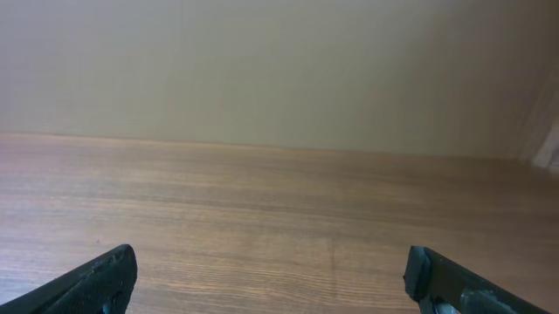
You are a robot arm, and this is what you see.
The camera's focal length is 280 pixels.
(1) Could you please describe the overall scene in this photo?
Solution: The photo shows a bare brown surface with a wood grain, set against a plain, pale background. Dark gripper fingers reach in from the lower corners, and nothing is resting on the surface.
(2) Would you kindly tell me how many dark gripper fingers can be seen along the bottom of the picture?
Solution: There are two dark gripper fingers.
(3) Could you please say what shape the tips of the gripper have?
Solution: The tips are wedge-shaped, narrowing as they extend toward the lower corners of the picture.
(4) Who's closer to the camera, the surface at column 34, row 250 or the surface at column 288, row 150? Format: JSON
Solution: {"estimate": "surface at column 34, row 250"}
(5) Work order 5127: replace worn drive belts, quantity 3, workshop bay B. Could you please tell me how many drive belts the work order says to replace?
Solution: The work order says to replace 3 drive belts.
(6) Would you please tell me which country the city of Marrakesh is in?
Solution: Marrakesh is in Morocco.
